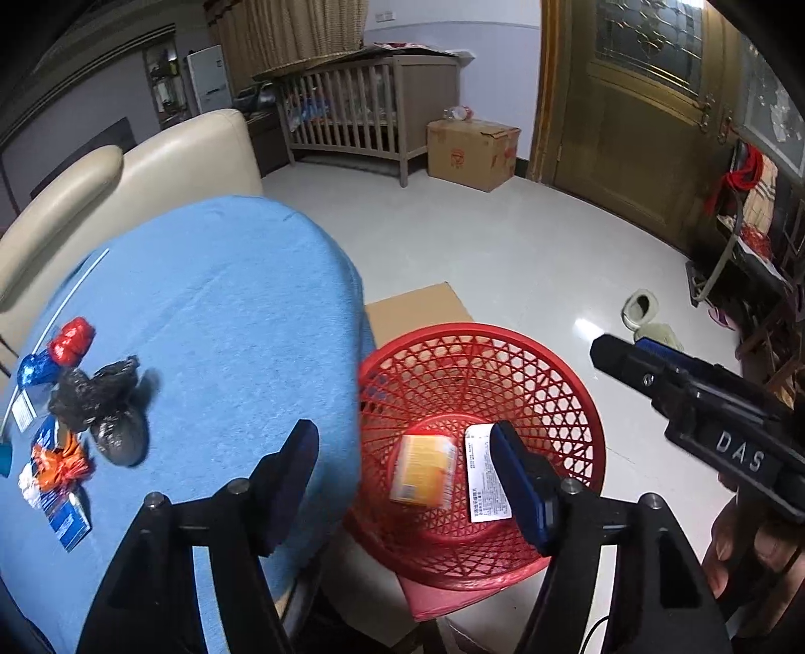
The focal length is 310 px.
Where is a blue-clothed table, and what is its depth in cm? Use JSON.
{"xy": [227, 302], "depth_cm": 28.1}
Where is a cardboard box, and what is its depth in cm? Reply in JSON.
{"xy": [473, 151], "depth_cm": 153.3}
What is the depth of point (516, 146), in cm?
168.0
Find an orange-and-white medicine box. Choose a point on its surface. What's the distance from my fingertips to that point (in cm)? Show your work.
Where the fingertips would meet: at (400, 425), depth ≈ 13.1 cm
Orange-and-white medicine box: at (425, 468), depth ≈ 30.3 cm
Ahead = object depth − fingertip depth = 30.3 − 13.1 = 17.2 cm
Right of the fingertips ≈ 2.6 cm
Down from the fingertips ≈ 9.3 cm
Straight-line distance = √(ahead² + right² + down²) = √(17.2² + 2.6² + 9.3²) = 19.7 cm
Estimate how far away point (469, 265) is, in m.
1.27
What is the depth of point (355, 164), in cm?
201.0
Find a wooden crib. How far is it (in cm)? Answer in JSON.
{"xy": [363, 111], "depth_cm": 149.8}
